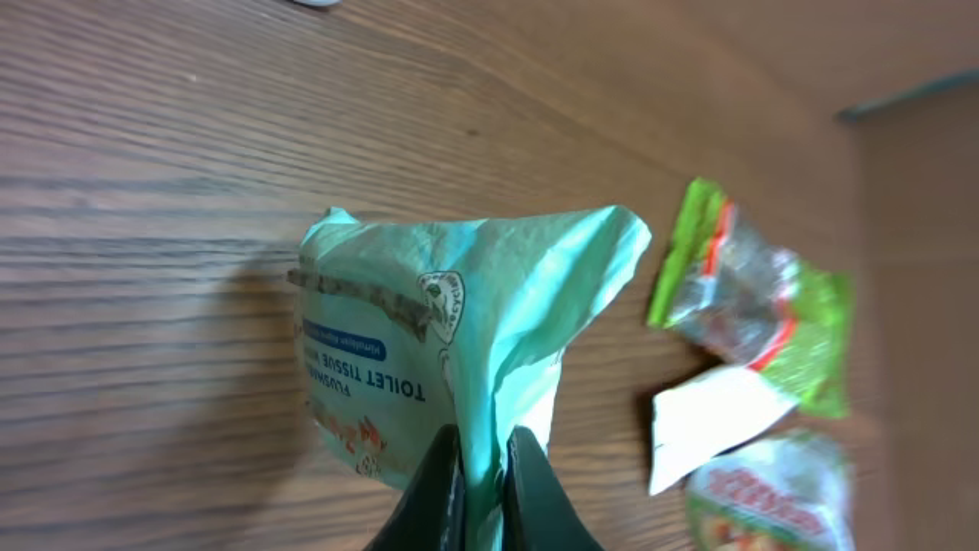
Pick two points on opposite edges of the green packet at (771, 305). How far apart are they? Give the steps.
Physical size: about 15.4 cm
Opposite edges: (671, 248), (844, 346)
Apparent size = sqrt((844 - 671)^2 + (346 - 248)^2) = 199 px
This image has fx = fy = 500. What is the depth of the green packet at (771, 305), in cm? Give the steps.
Distance = focal length * physical size / apparent size = 500 * 15.4 / 199 = 38.7 cm
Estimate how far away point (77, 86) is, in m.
0.18
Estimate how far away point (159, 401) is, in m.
0.18
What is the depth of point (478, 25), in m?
0.30
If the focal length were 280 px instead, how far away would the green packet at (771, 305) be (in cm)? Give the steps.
Distance = focal length * physical size / apparent size = 280 * 15.4 / 199 = 21.7 cm
